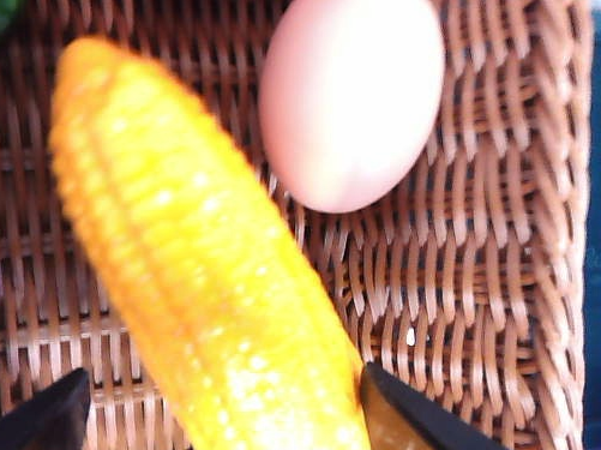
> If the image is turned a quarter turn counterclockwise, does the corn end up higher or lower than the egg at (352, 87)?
lower
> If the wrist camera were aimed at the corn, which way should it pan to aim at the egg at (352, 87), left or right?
right
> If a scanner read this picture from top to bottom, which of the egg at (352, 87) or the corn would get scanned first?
the egg
